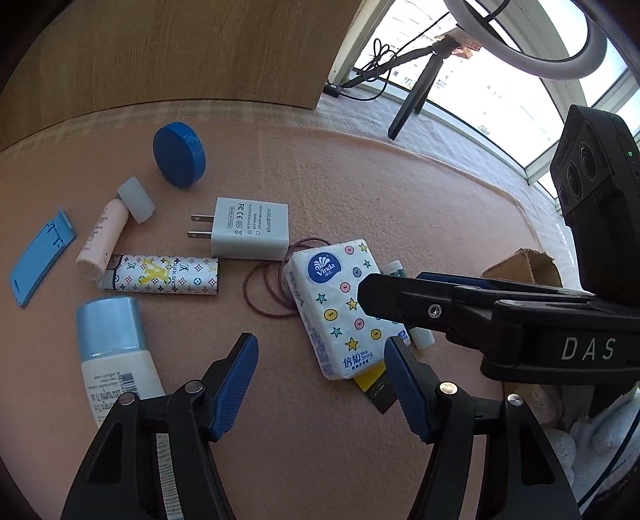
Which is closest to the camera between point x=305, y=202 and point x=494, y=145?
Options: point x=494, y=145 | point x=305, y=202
point x=305, y=202
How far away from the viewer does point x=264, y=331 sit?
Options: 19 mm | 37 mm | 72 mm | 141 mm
141 mm
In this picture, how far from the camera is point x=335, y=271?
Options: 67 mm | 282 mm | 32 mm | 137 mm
137 mm
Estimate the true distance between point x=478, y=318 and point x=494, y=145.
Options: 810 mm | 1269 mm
810 mm
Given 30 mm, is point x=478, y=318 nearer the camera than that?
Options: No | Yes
No
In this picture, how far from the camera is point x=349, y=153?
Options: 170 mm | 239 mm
239 mm
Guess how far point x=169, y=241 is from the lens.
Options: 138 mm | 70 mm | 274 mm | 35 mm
138 mm
